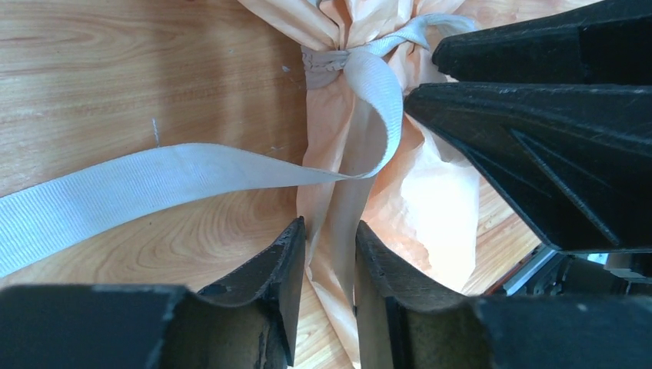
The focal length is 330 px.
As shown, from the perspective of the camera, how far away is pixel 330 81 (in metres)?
0.130

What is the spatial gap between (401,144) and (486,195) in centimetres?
21.3

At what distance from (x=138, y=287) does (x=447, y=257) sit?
0.162m

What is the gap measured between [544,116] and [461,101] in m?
0.024

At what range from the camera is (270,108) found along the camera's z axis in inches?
6.51

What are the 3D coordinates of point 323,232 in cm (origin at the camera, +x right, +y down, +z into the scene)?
(-0.4, 2.0, 14.8)

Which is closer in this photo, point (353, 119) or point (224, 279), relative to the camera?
point (224, 279)

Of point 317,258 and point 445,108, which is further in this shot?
point 317,258

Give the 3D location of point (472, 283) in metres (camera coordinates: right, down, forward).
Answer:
(0.137, 0.093, 0.323)

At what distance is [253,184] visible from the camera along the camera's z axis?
161mm

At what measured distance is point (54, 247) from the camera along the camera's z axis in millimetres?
123

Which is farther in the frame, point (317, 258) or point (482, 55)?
point (317, 258)

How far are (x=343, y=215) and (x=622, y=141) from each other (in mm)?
89

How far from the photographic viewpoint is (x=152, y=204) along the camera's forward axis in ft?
0.460

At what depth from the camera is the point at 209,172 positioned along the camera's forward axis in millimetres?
151

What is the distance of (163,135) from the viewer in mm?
139

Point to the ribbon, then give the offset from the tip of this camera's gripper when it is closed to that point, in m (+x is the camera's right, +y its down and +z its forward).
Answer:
(154, 181), offset (-0.073, -0.020, -0.011)

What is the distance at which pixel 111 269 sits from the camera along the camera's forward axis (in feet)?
0.444
